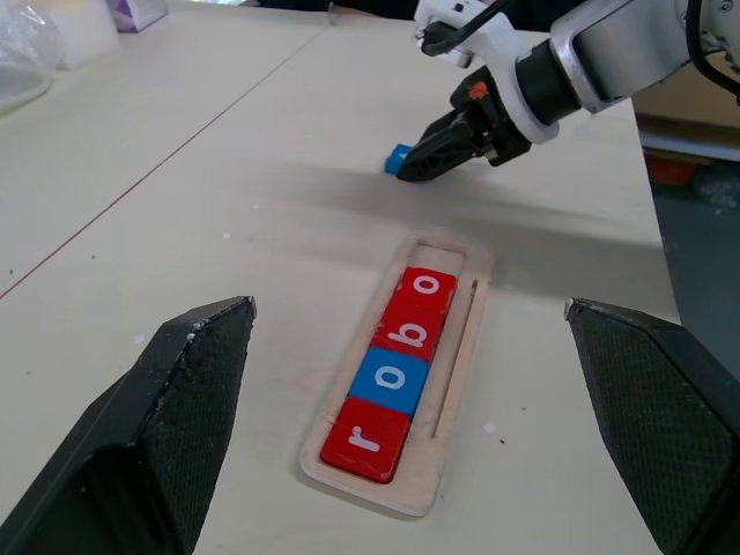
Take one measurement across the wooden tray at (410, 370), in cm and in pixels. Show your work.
True size: about 5.9 cm
Edges: (349, 347), (463, 390)
Apparent size = sqrt((463 - 349)^2 + (390 - 347)^2) = 122 px
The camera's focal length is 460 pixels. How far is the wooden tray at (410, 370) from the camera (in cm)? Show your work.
Distance = focal length * true size / apparent size = 460 * 5.9 / 122 = 22.2 cm
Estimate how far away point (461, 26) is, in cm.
26.4
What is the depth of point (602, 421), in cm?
8.7
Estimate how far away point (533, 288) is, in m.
0.269
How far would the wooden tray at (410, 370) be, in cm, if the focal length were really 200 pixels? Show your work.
Distance = focal length * true size / apparent size = 200 * 5.9 / 122 = 9.7 cm
